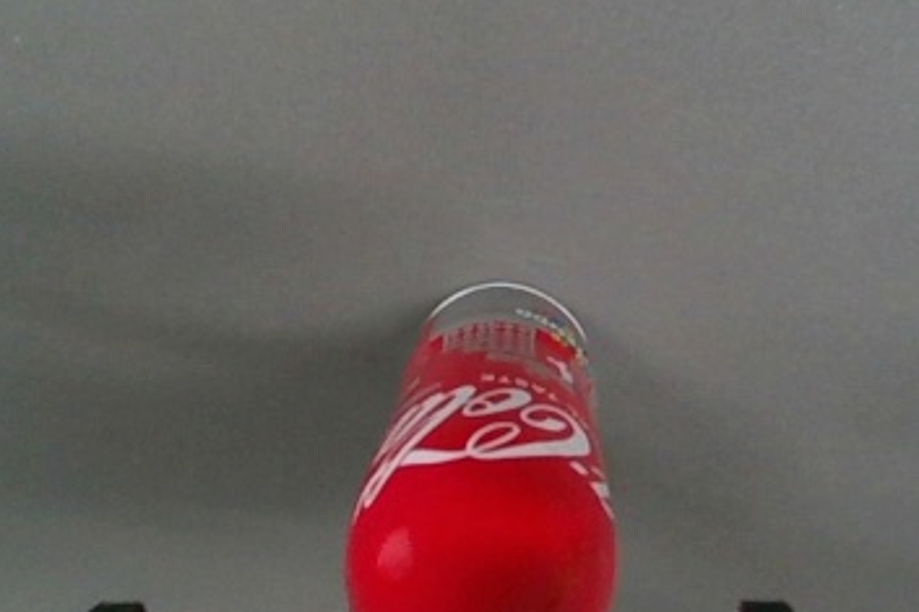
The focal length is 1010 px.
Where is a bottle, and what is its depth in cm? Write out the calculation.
Pixel: (480, 548)
Endpoints: (350, 589), (608, 599)
Span in the image = √((608 − 350)² + (599 − 589)²) = 258 px
True span ≈ 4.4 cm
Depth = focal length × true span / span in the image = 1010 × 4.4 / 258 = 17.2 cm
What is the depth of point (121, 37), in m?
0.27
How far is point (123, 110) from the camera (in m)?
0.28
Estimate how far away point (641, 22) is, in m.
0.27
